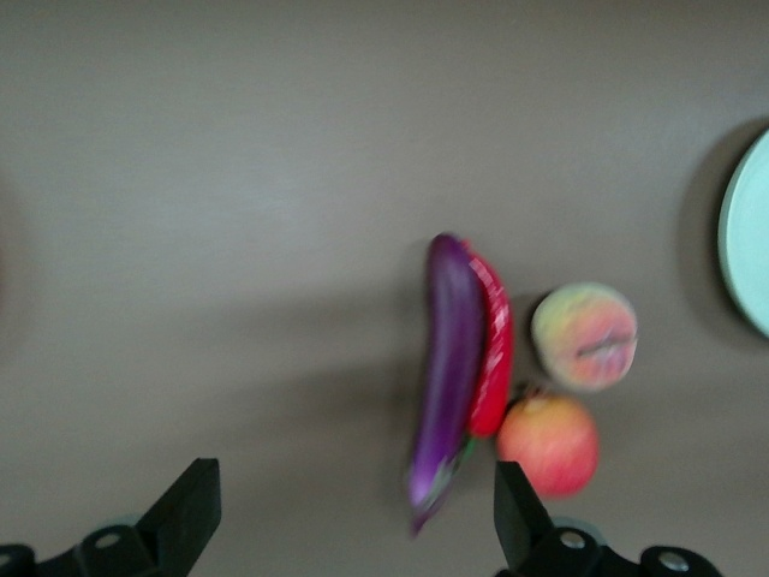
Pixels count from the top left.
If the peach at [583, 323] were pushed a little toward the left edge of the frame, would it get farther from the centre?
no

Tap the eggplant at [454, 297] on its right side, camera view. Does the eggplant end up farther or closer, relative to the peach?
farther

